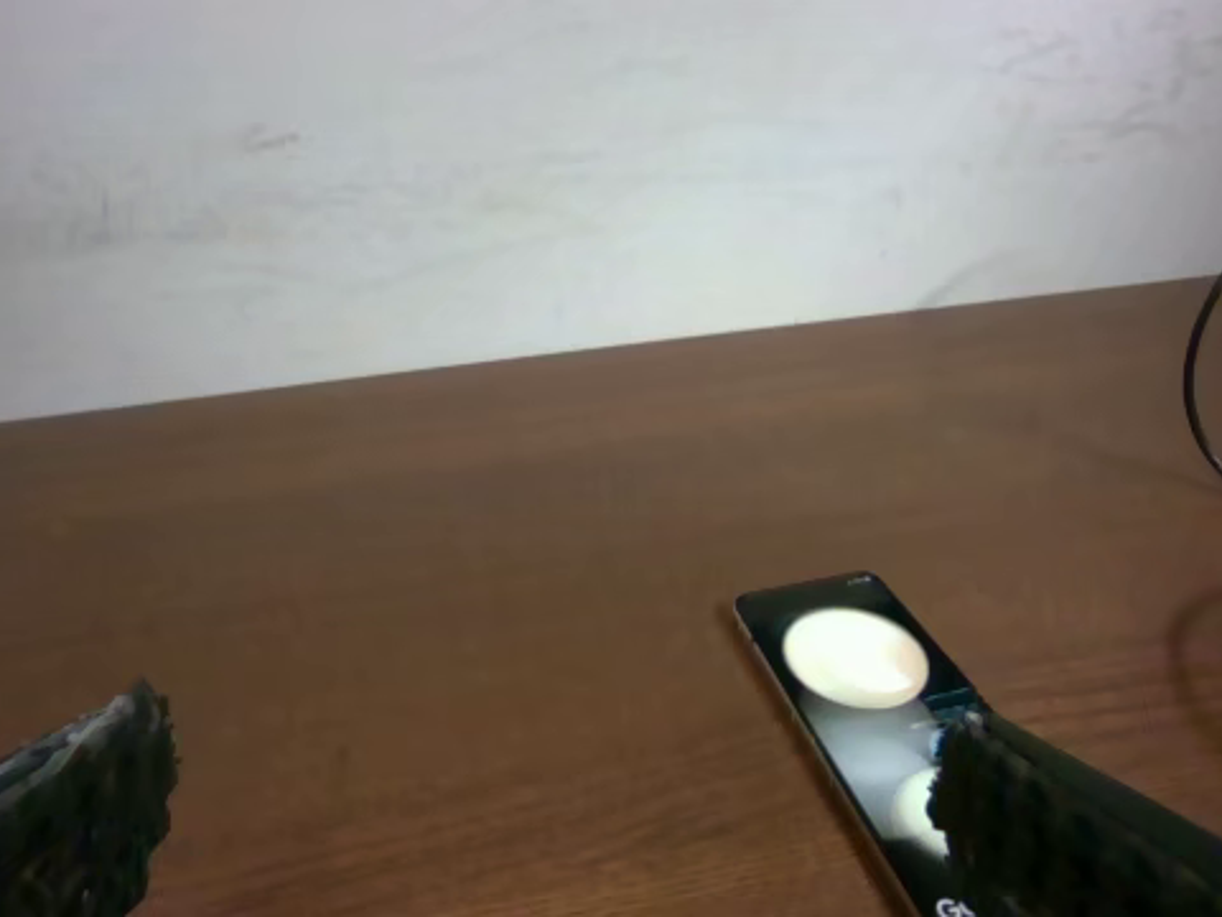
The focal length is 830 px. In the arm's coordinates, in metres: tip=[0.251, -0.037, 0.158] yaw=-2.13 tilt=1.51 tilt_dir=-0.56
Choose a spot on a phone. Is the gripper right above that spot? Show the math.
Phone: pixel (871, 729)
Spot straight below the gripper: below the image
Offset right in the image ~ 0.101 m
Offset up in the image ~ 0.149 m
Image right, in the arm's axes = (cos(yaw), sin(yaw)) = (cos(-2.13), sin(-2.13)) = (-0.531, -0.848)
Image up, in the arm's axes = (-sin(yaw), cos(yaw)) = (0.848, -0.531)
Move = offset right * image right + offset up * image up = 0.101 * (-0.531, -0.848) + 0.149 * (0.848, -0.531) = (0.073, -0.165) m
Goal = tip + move = (0.251, -0.037) + (0.073, -0.165) = (0.324, -0.202) m
Distance to move = sqrt(0.073**2 + (-0.165)**2) = 0.180 m
Lined up (within 0.02 m)? 0.180 >= 0.02, so no
